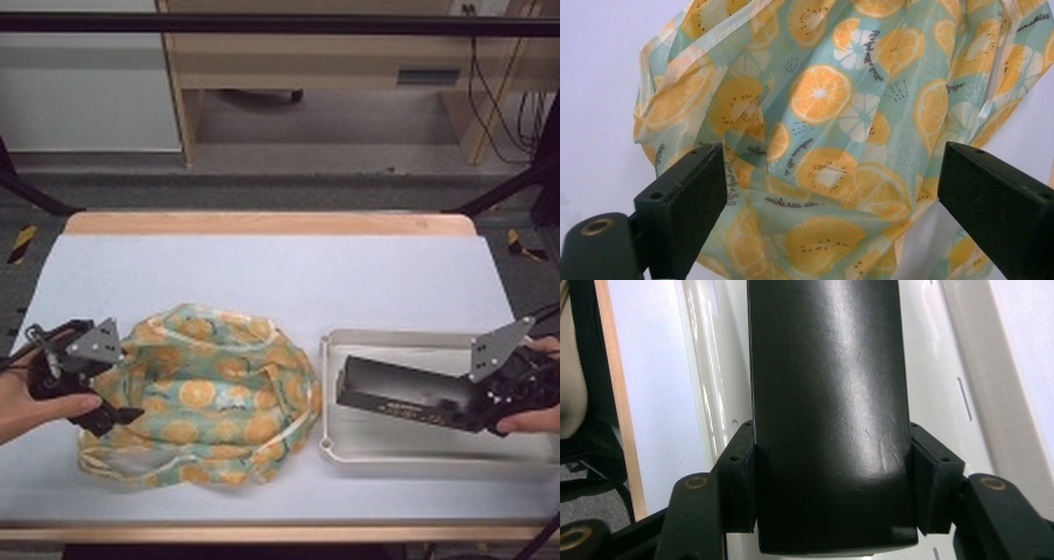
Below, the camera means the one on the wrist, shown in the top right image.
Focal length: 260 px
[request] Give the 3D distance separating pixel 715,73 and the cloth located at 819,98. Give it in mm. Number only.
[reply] 97
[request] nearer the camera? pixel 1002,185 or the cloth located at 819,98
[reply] pixel 1002,185
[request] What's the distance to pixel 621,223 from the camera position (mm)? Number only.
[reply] 60
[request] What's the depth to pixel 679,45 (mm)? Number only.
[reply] 148
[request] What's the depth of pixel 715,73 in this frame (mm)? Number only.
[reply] 136
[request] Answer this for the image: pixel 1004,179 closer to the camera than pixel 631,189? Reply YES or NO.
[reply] YES
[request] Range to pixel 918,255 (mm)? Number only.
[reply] 175
